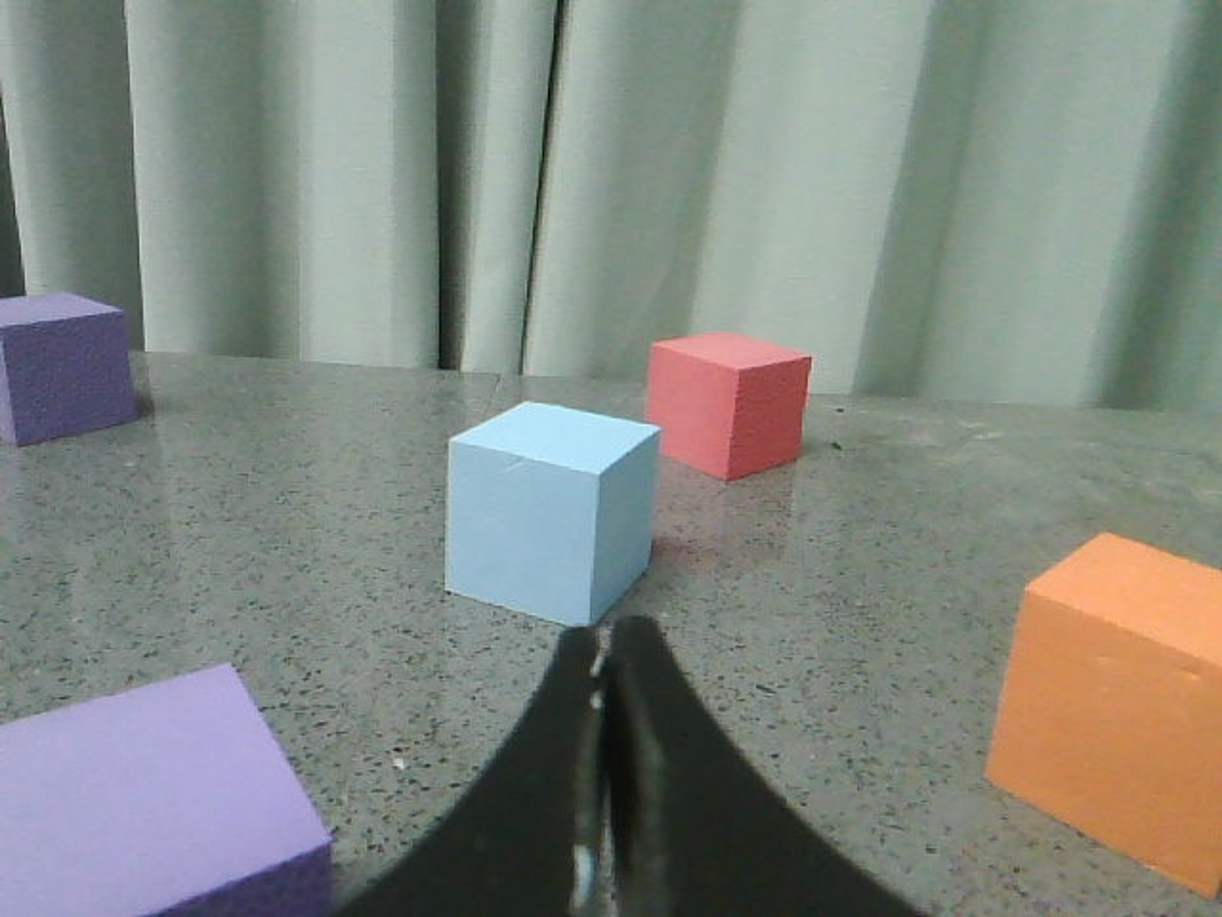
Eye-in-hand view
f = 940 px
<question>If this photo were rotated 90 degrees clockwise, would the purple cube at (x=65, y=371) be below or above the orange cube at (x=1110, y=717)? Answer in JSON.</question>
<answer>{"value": "above"}</answer>
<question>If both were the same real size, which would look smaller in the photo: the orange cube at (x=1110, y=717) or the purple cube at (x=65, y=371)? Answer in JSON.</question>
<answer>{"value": "the purple cube"}</answer>
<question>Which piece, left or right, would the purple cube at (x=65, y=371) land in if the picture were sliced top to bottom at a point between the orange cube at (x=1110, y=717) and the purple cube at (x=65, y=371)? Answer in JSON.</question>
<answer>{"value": "left"}</answer>
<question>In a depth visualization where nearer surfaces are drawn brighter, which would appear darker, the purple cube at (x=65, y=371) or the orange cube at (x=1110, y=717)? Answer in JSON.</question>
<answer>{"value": "the purple cube"}</answer>
